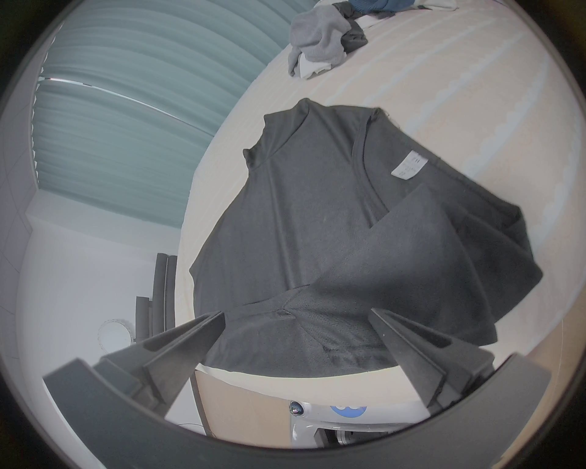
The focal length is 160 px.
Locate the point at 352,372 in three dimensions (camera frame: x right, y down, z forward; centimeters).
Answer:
(5.3, 12.2, 10.7)

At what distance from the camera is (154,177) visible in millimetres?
1406

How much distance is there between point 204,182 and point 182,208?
1.611 metres

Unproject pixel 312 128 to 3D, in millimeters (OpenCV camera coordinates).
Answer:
(31, -167, 218)

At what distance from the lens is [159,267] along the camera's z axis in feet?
5.590

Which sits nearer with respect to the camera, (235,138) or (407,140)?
(407,140)

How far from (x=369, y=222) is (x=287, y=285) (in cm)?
11.7

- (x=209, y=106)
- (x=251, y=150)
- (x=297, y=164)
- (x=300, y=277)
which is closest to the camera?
(x=300, y=277)

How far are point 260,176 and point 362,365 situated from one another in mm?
316

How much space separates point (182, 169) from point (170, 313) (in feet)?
5.665

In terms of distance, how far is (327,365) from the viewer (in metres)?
0.124

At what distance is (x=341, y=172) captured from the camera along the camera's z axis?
169mm

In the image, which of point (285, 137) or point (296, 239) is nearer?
point (296, 239)

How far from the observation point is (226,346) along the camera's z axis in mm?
250

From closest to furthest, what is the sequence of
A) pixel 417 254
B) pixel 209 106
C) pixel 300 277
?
pixel 417 254
pixel 300 277
pixel 209 106

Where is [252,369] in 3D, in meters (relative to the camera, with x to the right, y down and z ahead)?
(-0.061, 0.205, 0.191)

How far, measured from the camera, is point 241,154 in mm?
430

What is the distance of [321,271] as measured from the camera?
159 mm

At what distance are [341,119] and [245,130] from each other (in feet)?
1.416

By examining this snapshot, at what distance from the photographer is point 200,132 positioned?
1.212 m

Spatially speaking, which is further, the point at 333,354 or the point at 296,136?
the point at 296,136

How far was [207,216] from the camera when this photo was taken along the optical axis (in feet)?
1.737

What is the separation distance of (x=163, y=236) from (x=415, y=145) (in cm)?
282.6
